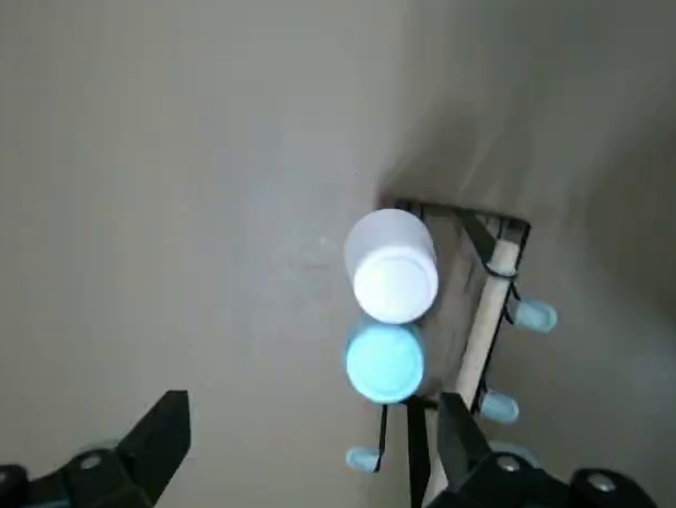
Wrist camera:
**What is the depth value of pixel (417, 333)?
(A) 0.656 meters
(B) 0.322 meters
(C) 1.339 meters**
(B)

**Depth reading at the white cup @ (394, 266)?
(A) 0.188 meters
(B) 0.127 meters
(C) 0.277 meters
(D) 0.410 meters**
(C)

**Is the distance from the camera to pixel (35, 458) greater than the distance to pixel (637, 214)?
(A) No
(B) Yes**
(B)

**What depth would a depth sensor at the camera report for pixel (431, 14)?
(A) 0.256 meters
(B) 0.381 meters**
(B)

